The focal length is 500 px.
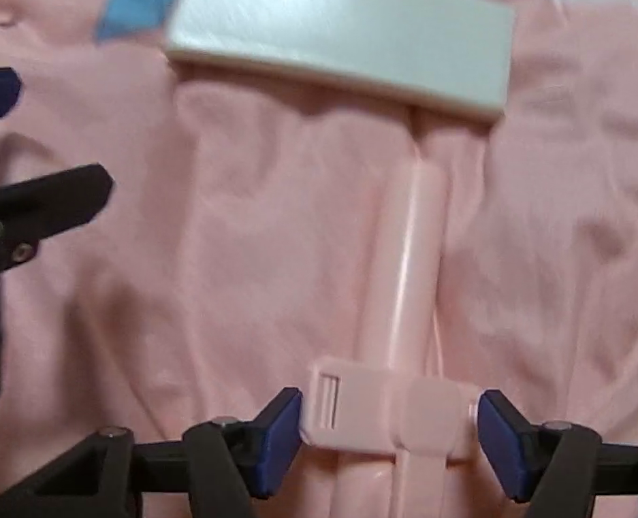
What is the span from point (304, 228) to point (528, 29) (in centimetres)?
15.1

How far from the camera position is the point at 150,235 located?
200mm

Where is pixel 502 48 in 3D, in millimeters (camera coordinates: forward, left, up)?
(208, -80, 97)

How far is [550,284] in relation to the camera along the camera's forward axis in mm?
186

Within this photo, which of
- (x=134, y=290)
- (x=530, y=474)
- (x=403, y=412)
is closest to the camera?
(x=530, y=474)

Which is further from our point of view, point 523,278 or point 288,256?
point 288,256

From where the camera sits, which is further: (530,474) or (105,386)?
(105,386)

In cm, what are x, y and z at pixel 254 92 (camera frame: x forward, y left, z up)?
(22.3, 3.1, 7.5)

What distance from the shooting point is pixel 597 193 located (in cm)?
19.0

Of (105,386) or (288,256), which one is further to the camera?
(288,256)

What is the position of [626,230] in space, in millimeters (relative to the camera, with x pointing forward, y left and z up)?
(185, -127, 13)

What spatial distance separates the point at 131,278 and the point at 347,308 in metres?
0.086

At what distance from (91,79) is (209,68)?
5.4cm

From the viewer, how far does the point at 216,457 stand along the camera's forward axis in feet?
0.276

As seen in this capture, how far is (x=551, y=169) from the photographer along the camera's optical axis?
0.643 feet

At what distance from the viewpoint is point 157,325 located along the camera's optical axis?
19.2 centimetres

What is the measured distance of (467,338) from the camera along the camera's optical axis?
187 millimetres

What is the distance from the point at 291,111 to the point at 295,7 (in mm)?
48

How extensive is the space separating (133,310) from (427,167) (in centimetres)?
12.7

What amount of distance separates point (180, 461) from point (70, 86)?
0.171 m

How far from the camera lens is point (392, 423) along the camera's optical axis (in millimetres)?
141

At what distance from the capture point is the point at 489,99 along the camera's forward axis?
8.07 inches

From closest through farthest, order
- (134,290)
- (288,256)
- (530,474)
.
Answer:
(530,474) < (134,290) < (288,256)
